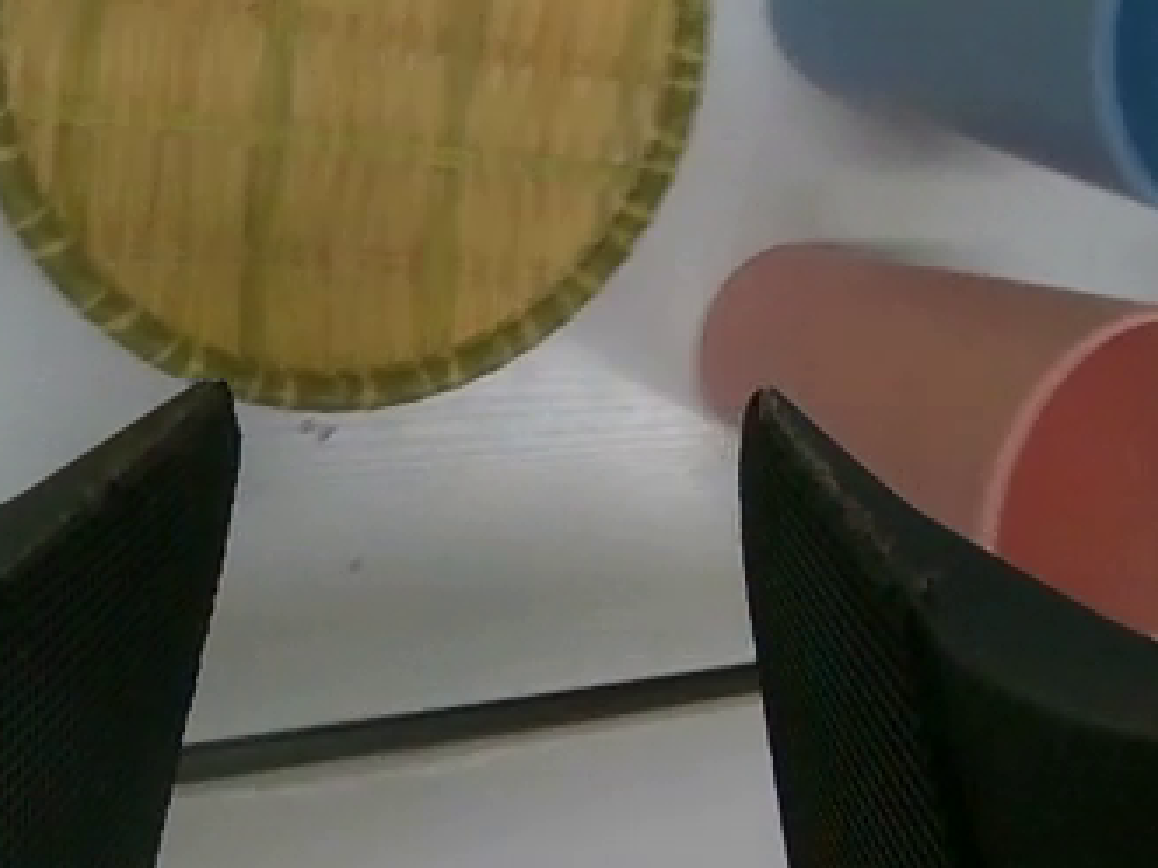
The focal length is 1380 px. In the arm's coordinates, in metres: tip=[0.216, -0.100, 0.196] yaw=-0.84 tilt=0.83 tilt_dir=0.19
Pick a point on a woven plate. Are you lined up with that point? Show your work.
Woven plate: pixel (330, 12)
Going straight down, the gripper lands at: (124, 186)
Error right in the picture ≈ 0.049 m
Error up in the picture ≈ 0.037 m
Picture right, in the arm's axes = (cos(yaw), sin(yaw)) = (cos(-0.84), sin(-0.84)) = (0.667, -0.745)
Picture up, in the arm's axes = (-sin(yaw), cos(yaw)) = (0.745, 0.667)
Move = error right · picture right + error up · picture up = 0.049 · (0.667, -0.745) + 0.037 · (0.745, 0.667) = (0.060, -0.012) m
New position = tip + move = (0.216, -0.100) + (0.060, -0.012) = (0.276, -0.112) m
Length of the move = √(0.060² + (-0.012)²) = 0.061 m
Lined up (within 0.02 m)? 0.061 ≥ 0.02, so no
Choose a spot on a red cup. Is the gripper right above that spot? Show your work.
Red cup: pixel (1068, 428)
Going straight down, the gripper lands at: (124, 186)
Error right in the picture ≈ 0.220 m
Error up in the picture ≈ -0.069 m
Picture right, in the arm's axes = (cos(yaw), sin(yaw)) = (cos(-0.84), sin(-0.84)) = (0.667, -0.745)
Picture up, in the arm's axes = (-sin(yaw), cos(yaw)) = (0.745, 0.667)
Move = error right · picture right + error up · picture up = 0.220 · (0.667, -0.745) + (-0.069) · (0.745, 0.667) = (0.095, -0.210) m
New position = tip + move = (0.216, -0.100) + (0.095, -0.210) = (0.311, -0.310) m
Length of the move = √(0.095² + (-0.210)²) = 0.230 m
Lined up (within 0.02 m)? 0.230 ≥ 0.02, so no
